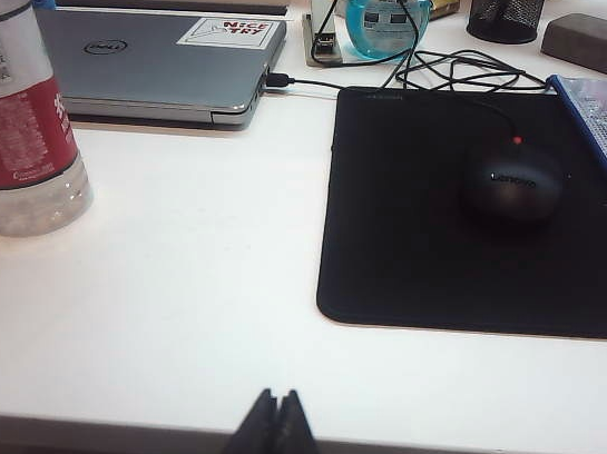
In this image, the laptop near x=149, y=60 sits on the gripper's left.
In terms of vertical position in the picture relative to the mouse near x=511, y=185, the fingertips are further down.
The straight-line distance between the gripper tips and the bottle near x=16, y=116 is 9.7 inches.
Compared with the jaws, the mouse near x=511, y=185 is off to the right.
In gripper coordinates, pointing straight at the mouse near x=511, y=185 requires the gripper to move down.
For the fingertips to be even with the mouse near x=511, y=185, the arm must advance 8.2 inches.
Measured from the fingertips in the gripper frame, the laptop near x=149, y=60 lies 6.5 inches to the left, 1.7 inches down and 16.2 inches forward.
